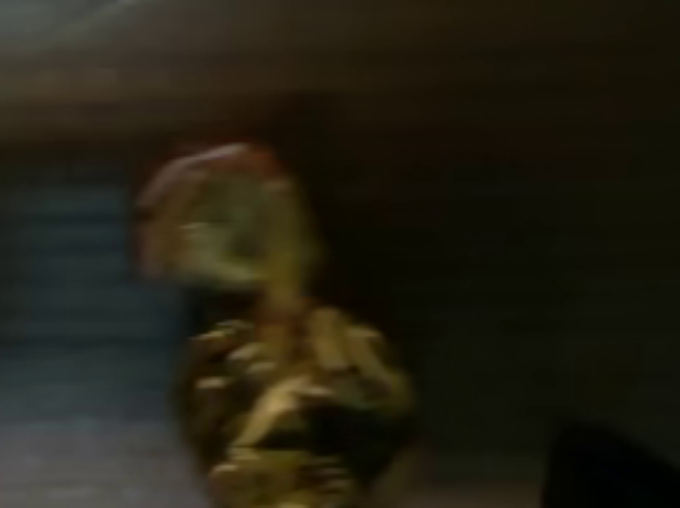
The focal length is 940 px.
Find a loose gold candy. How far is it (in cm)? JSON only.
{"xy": [267, 389], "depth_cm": 8.1}
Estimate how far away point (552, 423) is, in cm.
9.9
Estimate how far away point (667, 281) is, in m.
0.09
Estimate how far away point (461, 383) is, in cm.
9.7
